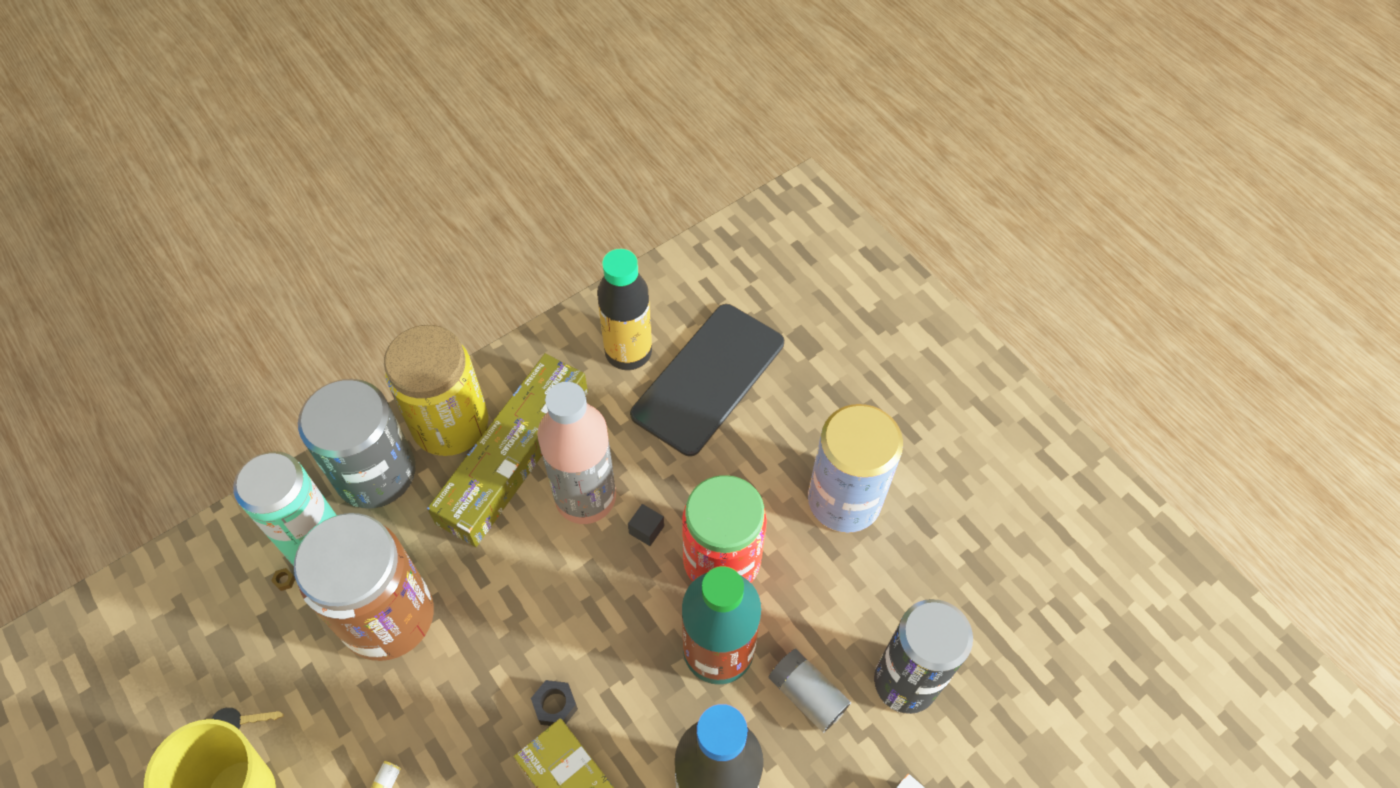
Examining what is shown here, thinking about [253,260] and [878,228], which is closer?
[878,228]

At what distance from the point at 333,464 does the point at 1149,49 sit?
7.584 feet

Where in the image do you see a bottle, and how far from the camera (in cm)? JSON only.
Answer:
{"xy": [624, 311], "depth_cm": 96.2}

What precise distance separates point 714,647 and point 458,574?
259mm

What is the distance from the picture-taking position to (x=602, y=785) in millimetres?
822

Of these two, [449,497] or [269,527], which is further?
[449,497]

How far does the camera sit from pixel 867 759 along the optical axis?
87.0cm

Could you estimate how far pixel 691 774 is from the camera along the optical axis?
0.71 metres

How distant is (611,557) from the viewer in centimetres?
95.3

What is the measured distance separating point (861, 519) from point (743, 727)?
32.0cm

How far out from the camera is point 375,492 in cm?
94.6

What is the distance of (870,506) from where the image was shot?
920 millimetres

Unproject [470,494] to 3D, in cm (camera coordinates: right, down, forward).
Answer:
(-19.8, 8.7, 94.3)

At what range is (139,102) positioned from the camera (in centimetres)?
245.5

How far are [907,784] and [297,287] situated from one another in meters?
1.76

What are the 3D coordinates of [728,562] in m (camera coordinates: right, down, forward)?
(0.023, 0.133, 0.866)

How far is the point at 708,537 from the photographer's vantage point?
84.7 cm

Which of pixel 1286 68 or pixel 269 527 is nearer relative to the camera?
pixel 269 527
